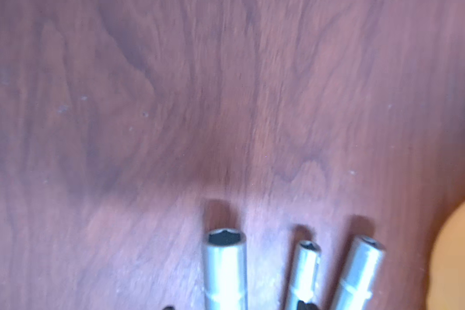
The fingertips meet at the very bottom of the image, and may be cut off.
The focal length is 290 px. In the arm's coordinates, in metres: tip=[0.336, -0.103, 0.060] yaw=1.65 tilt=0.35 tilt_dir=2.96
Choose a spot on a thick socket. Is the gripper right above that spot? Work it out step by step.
Thick socket: pixel (223, 286)
Where the gripper would land: (237, 259)
Error right in the picture ≈ -0.006 m
Error up in the picture ≈ -0.012 m
Picture right, in the arm's axes = (cos(yaw), sin(yaw)) = (cos(1.65), sin(1.65)) = (-0.079, 0.997)
Picture up, in the arm's axes = (-sin(yaw), cos(yaw)) = (-0.997, -0.079)
Move = error right × picture right + error up × picture up = -0.006 × (-0.079, 0.997) + (-0.012) × (-0.997, -0.079) = (0.012, -0.005) m
New position = tip + move = (0.336, -0.103) + (0.012, -0.005) = (0.348, -0.108) m
Distance to move = √(0.012² + (-0.005)²) = 0.013 m
Lined up (within 0.02 m)? 0.013 < 0.02, so yes
